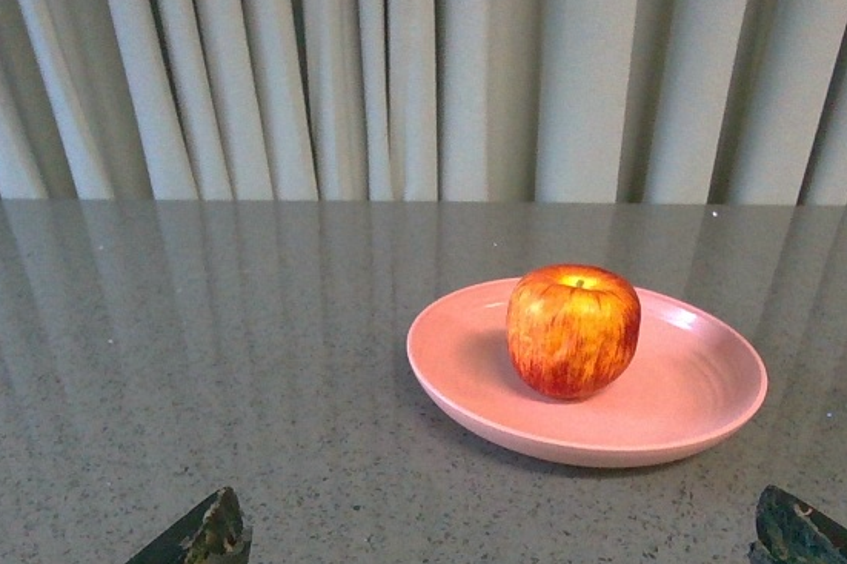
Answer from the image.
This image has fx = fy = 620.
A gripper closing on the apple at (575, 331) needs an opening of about 6.5cm.
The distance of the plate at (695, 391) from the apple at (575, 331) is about 9.3cm.
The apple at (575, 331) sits 29.5cm from the camera.
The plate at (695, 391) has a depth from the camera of 33.7cm.
